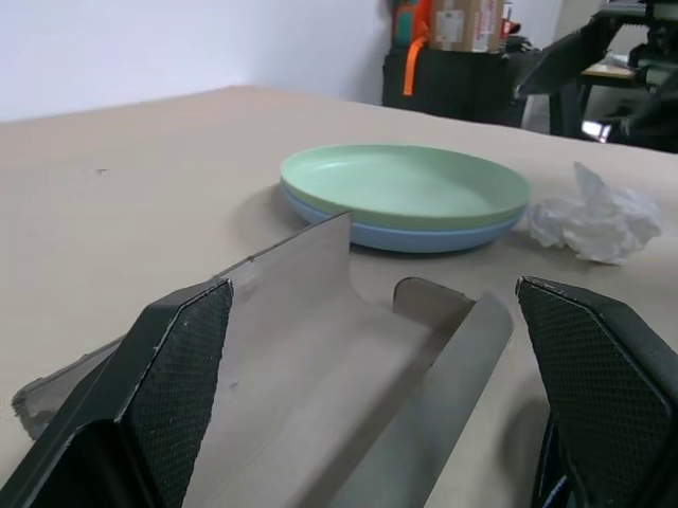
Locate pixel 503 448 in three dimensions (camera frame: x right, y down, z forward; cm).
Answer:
(6.2, 7.3, 15.6)

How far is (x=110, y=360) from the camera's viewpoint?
2.53 inches

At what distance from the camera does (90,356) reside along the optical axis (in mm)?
112

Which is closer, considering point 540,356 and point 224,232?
point 540,356

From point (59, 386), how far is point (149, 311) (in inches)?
2.12

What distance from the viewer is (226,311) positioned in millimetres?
99

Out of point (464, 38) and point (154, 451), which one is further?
point (464, 38)

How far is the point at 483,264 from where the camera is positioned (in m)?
0.28

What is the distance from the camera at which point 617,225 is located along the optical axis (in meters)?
0.25

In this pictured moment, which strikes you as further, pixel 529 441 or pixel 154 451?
pixel 529 441

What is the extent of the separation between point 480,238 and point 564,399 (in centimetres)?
19.7

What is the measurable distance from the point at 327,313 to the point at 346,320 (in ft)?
0.03

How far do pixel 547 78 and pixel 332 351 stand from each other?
0.676ft

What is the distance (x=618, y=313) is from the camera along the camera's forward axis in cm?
7.2

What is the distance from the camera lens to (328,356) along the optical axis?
19.1 cm

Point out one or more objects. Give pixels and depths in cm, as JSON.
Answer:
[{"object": "light blue plate", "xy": [404, 234], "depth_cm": 25.4}]

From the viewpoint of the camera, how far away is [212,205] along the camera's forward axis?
34.7 cm

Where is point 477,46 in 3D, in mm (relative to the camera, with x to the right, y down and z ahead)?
(314, -480, 945)
